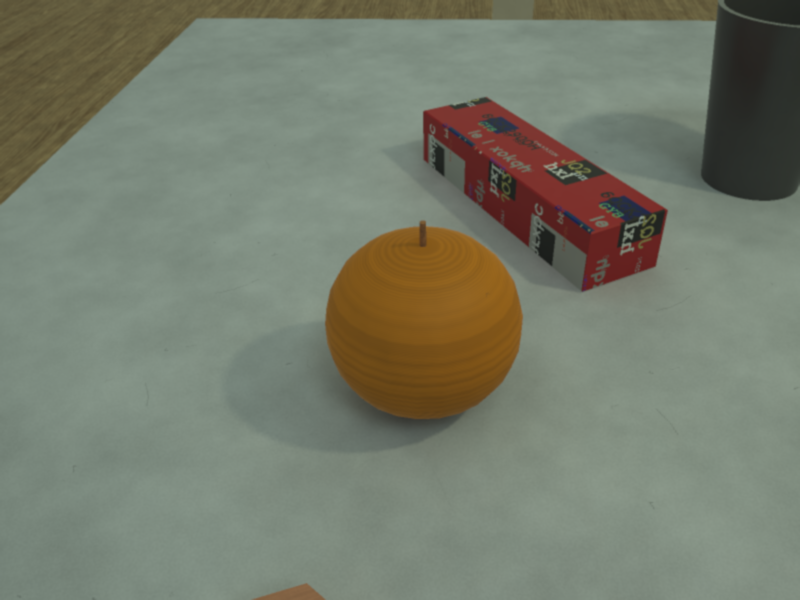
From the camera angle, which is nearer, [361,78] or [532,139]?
[532,139]

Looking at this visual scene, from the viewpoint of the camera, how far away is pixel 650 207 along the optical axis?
0.377 m

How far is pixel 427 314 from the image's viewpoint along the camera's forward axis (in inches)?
10.50

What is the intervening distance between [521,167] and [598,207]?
2.21 inches

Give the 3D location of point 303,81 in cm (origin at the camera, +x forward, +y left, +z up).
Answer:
(62.7, 8.0, 18.2)

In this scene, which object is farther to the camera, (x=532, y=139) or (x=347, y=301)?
(x=532, y=139)

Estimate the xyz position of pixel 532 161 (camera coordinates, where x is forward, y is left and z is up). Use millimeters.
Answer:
(421, -74, 77)

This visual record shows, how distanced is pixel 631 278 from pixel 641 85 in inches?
10.88

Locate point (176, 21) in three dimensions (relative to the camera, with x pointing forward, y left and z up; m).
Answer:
(3.517, 1.044, 1.301)

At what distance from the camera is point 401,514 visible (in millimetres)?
274

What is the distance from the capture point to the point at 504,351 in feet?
0.923

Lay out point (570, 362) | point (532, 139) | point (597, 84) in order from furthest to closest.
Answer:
point (597, 84)
point (532, 139)
point (570, 362)

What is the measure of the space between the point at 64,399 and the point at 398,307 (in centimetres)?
16.2

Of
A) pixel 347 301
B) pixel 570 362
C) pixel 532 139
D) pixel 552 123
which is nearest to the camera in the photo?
pixel 347 301

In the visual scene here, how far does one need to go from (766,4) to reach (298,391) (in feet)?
1.173

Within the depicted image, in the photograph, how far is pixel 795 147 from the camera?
1.395 ft

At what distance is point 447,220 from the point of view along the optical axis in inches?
17.35

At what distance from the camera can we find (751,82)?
40.9 cm

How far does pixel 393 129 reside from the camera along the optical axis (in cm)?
54.5

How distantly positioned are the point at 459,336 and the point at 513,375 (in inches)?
2.88

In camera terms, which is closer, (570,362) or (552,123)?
(570,362)

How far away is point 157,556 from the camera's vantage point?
0.262 m

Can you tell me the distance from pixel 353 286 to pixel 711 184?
0.938 ft
